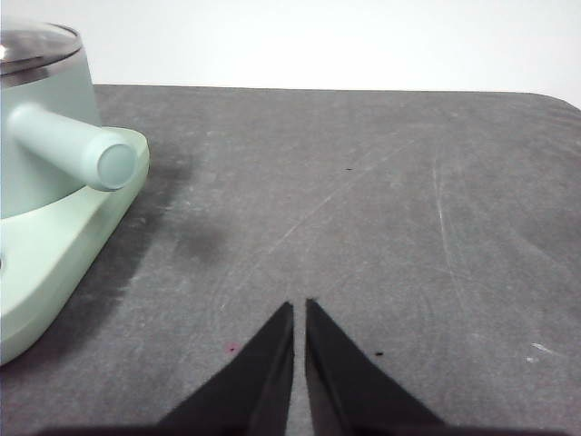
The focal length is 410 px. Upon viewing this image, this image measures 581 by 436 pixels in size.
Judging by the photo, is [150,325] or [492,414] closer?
[492,414]

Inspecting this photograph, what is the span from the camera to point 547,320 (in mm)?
276

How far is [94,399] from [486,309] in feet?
0.817

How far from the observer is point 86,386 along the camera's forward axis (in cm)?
22.8

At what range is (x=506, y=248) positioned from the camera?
13.37 inches

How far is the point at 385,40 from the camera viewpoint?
647 millimetres

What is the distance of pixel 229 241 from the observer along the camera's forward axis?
33.9 centimetres

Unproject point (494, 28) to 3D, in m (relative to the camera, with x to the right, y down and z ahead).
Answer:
(0.302, -0.290, 0.633)

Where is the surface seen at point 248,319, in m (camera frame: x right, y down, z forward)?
(-0.033, 0.068, 0.270)

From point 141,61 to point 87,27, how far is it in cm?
8.9

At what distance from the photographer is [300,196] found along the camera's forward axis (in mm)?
400

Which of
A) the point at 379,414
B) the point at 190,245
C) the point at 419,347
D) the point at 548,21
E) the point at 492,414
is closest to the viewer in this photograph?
the point at 379,414

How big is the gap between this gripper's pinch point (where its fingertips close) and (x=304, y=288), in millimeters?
174

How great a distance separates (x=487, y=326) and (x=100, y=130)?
10.32 inches

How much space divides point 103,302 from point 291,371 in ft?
0.699

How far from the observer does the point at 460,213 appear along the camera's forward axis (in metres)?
0.380

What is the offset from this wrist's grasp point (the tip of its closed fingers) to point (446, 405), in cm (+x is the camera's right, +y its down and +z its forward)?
(8.0, 7.3, 10.1)

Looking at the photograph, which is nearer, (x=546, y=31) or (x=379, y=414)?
(x=379, y=414)

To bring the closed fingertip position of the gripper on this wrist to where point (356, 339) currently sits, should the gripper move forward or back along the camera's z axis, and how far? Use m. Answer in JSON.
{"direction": "forward", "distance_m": 0.136}

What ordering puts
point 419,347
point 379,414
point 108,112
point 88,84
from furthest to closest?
point 108,112
point 88,84
point 419,347
point 379,414

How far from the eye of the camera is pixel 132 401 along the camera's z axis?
22.1 cm

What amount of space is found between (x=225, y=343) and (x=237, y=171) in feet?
0.744

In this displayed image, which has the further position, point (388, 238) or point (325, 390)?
point (388, 238)

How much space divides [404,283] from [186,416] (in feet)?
0.828

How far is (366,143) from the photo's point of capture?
0.505 metres

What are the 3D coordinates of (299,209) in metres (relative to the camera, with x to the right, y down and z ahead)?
(0.001, -0.007, 0.381)

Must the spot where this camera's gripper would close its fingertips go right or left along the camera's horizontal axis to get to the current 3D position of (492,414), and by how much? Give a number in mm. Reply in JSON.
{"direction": "right", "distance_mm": 103}
